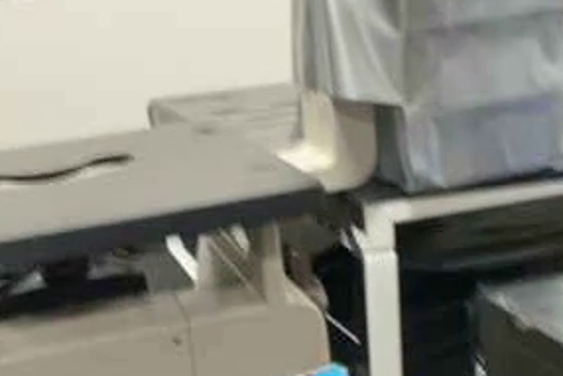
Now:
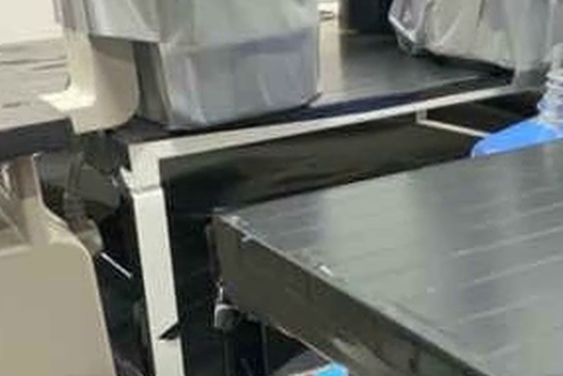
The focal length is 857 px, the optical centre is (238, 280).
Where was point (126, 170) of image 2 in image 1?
[360, 231]
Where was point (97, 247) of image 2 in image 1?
[324, 307]
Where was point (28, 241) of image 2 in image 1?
[265, 301]
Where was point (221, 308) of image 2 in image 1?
out of view
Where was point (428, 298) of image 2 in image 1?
out of view
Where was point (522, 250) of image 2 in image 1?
out of view
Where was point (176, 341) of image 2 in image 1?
out of view
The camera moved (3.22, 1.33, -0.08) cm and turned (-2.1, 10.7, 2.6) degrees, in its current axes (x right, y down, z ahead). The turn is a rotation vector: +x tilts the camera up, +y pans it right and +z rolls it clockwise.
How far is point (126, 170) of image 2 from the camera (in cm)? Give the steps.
In image 1: (360, 231)
Lens distortion: small
Corrected for the turn = (360, 231) rotated by (2.1, -10.7, -2.6) degrees = (196, 198)
Shift in x = 196 - 126 = 70 px
Pixels from centre = 196 - 238 = -42 px
Depth = (focal length · move right - pixels from centre · move ahead) / shift = (857 · 3.22 - (-42) · (-0.08)) / 70 = (2759.54 - 3.36) / 70 = 2756.18 / 70 = 39.4 cm
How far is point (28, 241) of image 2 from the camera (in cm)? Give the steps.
In image 1: (265, 301)
Lens distortion: small
Corrected for the turn = (265, 301) rotated by (2.1, -10.7, -2.6) degrees = (104, 272)
Shift in x = 104 - 28 = 76 px
Pixels from centre = 104 - 238 = -134 px
Depth = (focal length · move right - pixels from centre · move ahead) / shift = (857 · 3.22 - (-134) · (-0.08)) / 76 = (2759.54 - 10.72) / 76 = 2748.82 / 76 = 36.2 cm
